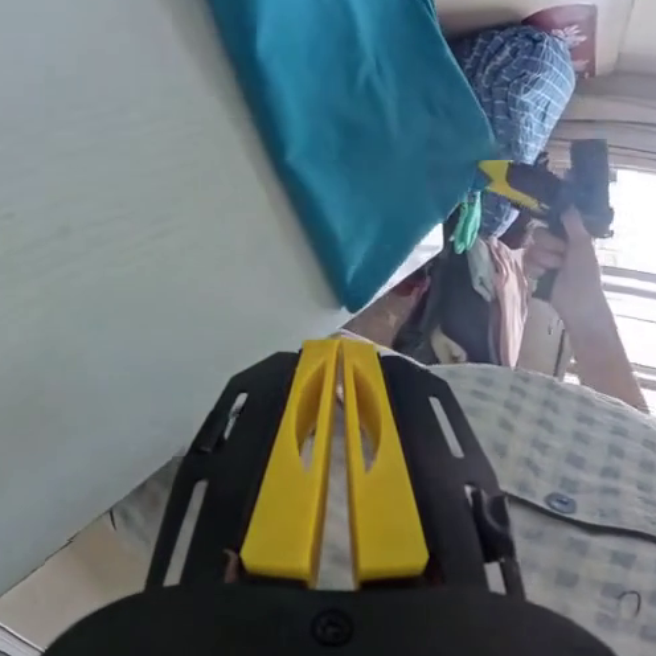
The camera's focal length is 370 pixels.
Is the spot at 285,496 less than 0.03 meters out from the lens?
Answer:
no
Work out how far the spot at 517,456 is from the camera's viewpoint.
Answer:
around 22.1 centimeters
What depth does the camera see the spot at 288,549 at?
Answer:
around 6.1 centimeters
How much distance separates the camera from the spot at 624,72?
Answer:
around 142.8 centimeters
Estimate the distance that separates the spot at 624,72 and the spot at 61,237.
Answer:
around 269.1 centimeters
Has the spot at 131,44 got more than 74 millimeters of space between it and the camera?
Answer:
yes
